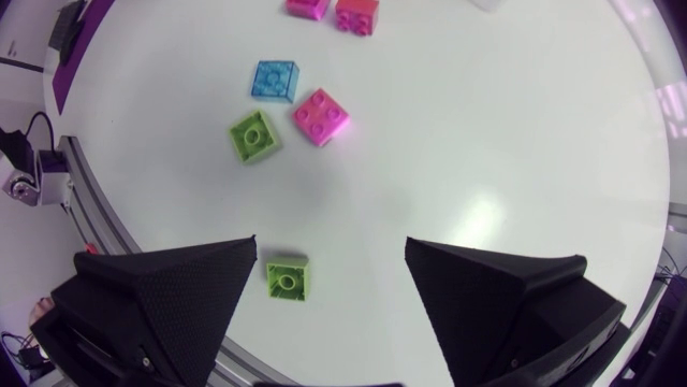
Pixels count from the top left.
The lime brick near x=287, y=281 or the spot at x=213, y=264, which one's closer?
spot at x=213, y=264
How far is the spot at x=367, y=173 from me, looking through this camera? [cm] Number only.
19.1
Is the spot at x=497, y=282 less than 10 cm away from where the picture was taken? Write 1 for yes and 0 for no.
1
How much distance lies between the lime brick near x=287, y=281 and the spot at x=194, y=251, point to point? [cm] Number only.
13.5
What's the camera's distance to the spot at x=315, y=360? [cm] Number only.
20.2
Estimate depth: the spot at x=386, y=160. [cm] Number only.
18.9
